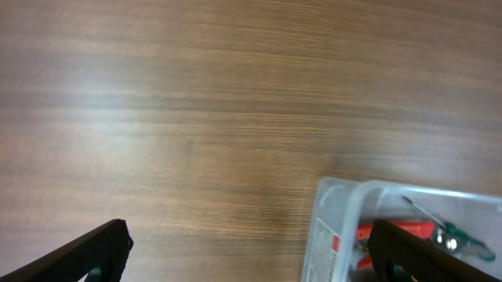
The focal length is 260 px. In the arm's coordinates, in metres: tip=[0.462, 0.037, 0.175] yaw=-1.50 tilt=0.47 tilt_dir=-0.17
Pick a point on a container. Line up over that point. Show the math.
Container: at (353, 203)
Where the gripper would land: (230, 171)
Error right in the picture ≈ 0.091 m
Error up in the picture ≈ -0.013 m
Picture right, in the arm's axes = (cos(yaw), sin(yaw)) = (cos(-1.50), sin(-1.50)) = (0.071, -0.997)
Picture up, in the arm's axes = (-sin(yaw), cos(yaw)) = (0.997, 0.071)
Move = error right × picture right + error up × picture up = 0.091 × (0.071, -0.997) + (-0.013) × (0.997, 0.071) = (-0.006, -0.092) m
Goal = tip + move = (0.462, 0.037) + (-0.006, -0.092) = (0.456, -0.055) m
Distance to move = √((-0.006)² + (-0.092)²) = 0.092 m
Lined up before moving (within 0.02 m)? 0.092 ≥ 0.02, so no
